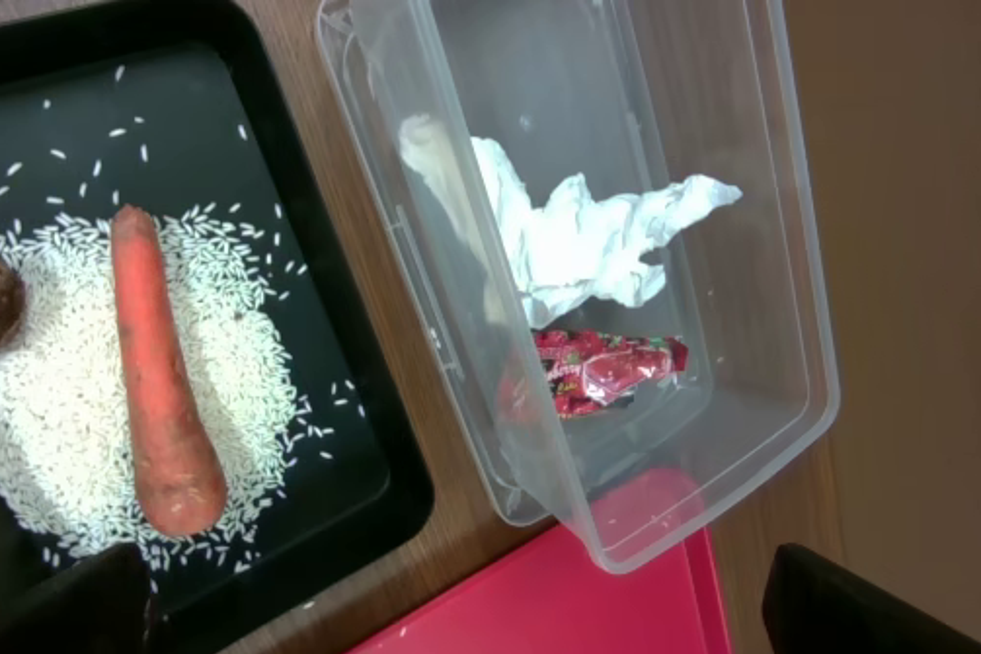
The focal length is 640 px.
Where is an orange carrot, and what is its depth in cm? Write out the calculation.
Position in the image: (178, 477)
Endpoints: (111, 234), (192, 532)
Size in pixels = √((192 − 111)² + (532 − 234)²) = 309 px
Physical size ≈ 13.3 cm
Depth = focal length × physical size / size in pixels = 640 × 13.3 / 309 = 27.5 cm
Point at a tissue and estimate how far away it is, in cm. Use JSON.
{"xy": [576, 243], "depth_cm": 33.2}
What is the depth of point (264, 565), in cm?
33.2
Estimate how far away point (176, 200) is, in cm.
29.0
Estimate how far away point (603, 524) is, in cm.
36.2
